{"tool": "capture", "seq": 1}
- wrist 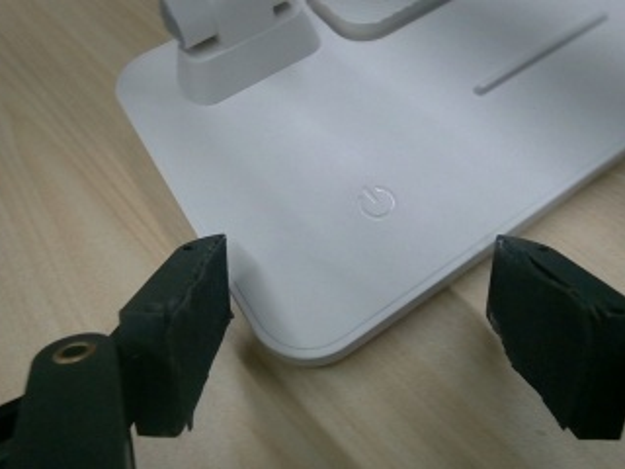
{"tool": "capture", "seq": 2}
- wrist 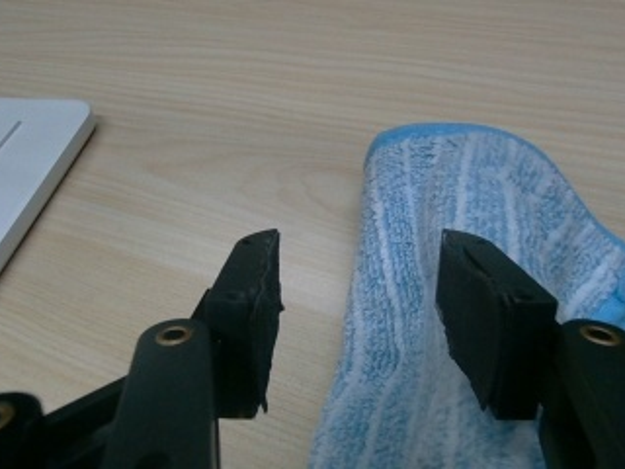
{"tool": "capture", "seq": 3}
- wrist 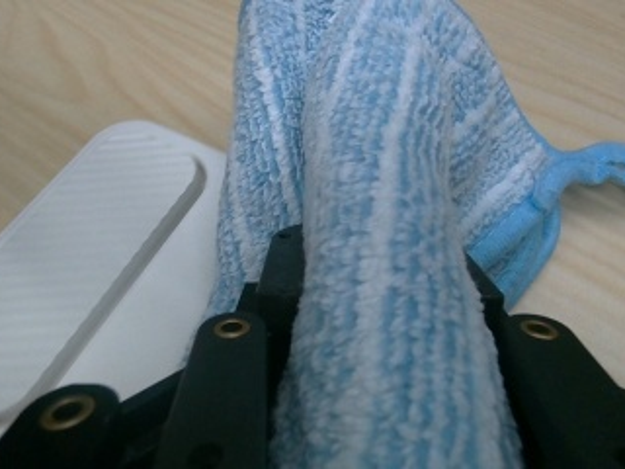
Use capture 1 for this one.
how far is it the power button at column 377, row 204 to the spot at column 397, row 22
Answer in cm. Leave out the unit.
7.6
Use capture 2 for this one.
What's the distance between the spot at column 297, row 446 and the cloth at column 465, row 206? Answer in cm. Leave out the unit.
9.7
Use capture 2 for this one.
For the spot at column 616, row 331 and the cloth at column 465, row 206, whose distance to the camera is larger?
cloth at column 465, row 206
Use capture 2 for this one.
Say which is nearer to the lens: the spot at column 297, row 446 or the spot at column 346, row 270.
spot at column 297, row 446
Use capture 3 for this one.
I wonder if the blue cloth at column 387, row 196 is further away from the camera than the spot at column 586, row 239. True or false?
False.
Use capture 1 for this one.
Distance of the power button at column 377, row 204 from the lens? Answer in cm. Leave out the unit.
12.3
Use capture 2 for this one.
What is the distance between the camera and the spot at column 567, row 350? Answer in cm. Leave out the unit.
6.2
